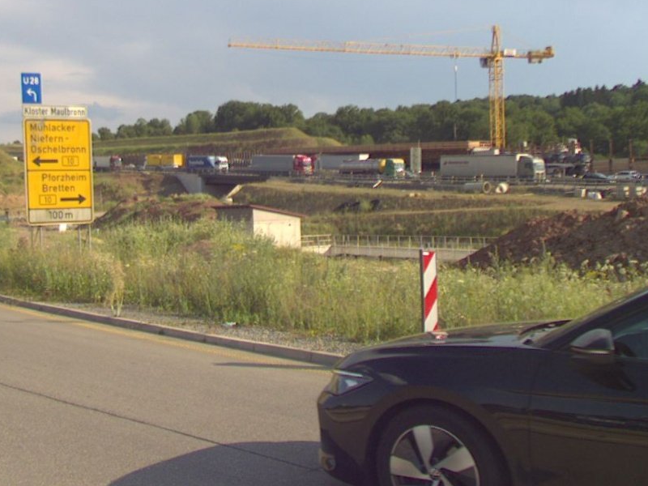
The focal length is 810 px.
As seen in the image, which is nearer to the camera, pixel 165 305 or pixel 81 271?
pixel 165 305

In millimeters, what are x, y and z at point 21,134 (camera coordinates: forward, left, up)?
(21751, 8535, 2988)

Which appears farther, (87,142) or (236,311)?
(87,142)

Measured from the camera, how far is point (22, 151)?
2182 cm

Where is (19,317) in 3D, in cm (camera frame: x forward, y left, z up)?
(1352, 530, -129)

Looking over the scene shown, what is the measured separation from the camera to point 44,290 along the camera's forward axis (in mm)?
16185

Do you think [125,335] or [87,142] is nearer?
[125,335]

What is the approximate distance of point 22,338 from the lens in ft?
36.4

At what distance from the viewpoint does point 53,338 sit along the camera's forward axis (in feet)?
36.0

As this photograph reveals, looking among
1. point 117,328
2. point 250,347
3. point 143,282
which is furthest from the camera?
point 143,282

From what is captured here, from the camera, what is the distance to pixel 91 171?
75.8 ft

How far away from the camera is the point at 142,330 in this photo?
1195 cm

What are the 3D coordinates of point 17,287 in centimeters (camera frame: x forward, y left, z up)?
(1784, 707, -102)

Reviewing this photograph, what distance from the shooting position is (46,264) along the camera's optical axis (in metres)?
16.5

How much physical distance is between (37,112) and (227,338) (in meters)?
14.3

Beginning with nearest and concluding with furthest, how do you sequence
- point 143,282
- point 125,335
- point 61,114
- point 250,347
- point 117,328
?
point 250,347 → point 125,335 → point 117,328 → point 143,282 → point 61,114

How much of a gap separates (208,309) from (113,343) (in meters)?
2.98

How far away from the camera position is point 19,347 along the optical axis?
10.2m

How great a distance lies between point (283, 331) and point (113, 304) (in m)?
4.72

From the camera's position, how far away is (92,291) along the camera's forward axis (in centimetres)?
1516

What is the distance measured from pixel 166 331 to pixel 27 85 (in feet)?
44.5

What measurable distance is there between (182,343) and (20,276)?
940 centimetres

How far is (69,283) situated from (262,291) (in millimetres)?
5340
